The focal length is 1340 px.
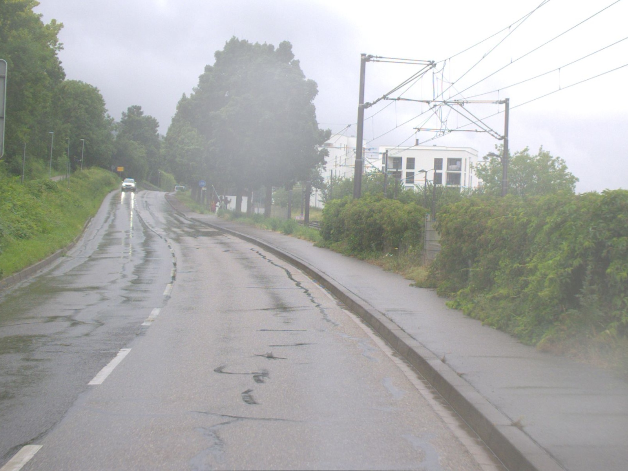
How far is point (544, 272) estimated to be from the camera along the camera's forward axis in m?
15.8

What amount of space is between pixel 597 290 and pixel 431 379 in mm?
1892

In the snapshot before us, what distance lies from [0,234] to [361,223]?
1253 cm

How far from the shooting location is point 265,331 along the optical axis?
16825 mm

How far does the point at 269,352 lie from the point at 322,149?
61.7 metres

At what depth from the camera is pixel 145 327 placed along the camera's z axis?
17.1 meters

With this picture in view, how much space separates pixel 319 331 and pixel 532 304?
2.73 m

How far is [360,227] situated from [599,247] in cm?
2811

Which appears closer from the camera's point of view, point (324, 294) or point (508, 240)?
point (508, 240)

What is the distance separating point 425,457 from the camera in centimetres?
860

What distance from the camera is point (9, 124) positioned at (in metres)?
33.1

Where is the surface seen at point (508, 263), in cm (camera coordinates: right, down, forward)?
(267, 38, 1845)

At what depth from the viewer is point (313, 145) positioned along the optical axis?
75.9 meters

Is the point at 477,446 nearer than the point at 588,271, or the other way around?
the point at 477,446

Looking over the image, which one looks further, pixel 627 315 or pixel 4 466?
pixel 627 315

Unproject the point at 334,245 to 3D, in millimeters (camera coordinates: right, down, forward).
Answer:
(661, 315, 43423)

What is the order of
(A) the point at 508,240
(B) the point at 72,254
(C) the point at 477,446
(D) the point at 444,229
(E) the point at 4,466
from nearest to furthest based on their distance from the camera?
(E) the point at 4,466
(C) the point at 477,446
(A) the point at 508,240
(D) the point at 444,229
(B) the point at 72,254

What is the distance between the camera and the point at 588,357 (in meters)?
12.8

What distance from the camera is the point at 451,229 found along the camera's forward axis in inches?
989

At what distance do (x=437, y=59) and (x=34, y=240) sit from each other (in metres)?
18.7

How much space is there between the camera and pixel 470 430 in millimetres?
9619

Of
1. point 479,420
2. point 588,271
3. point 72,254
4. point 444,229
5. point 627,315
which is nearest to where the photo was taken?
point 479,420

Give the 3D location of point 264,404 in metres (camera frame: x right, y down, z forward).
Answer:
(-0.39, 1.33, 10.66)
